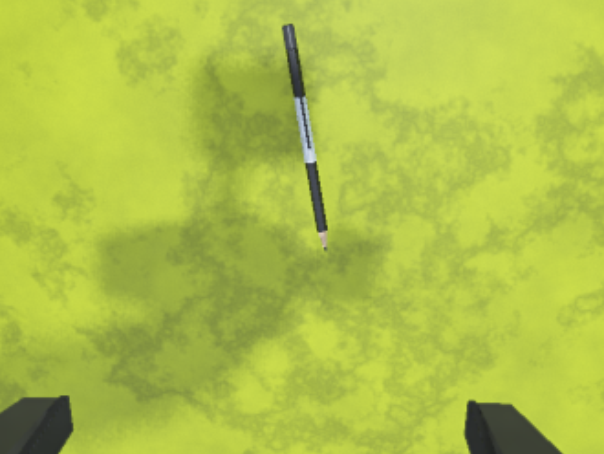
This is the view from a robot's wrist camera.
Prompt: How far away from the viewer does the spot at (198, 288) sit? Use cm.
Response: around 42.3 cm

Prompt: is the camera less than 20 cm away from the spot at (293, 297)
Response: no

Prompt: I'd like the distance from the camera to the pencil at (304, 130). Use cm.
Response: around 37.6 cm

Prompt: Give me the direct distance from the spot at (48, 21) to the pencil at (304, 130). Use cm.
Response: around 16.3 cm

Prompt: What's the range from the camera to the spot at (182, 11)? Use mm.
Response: around 364 mm

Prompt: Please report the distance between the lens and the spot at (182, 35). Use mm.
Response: around 369 mm

